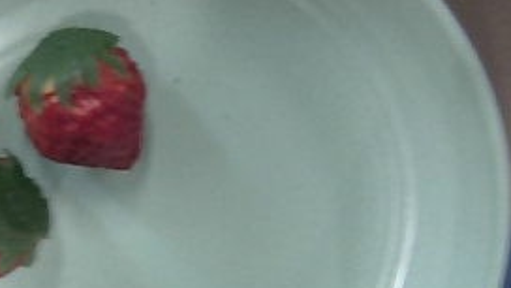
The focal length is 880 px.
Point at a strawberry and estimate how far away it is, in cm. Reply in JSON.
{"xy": [77, 89], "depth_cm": 19.4}
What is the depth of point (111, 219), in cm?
23.2
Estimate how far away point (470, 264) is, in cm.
23.1
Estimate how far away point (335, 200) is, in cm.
23.4
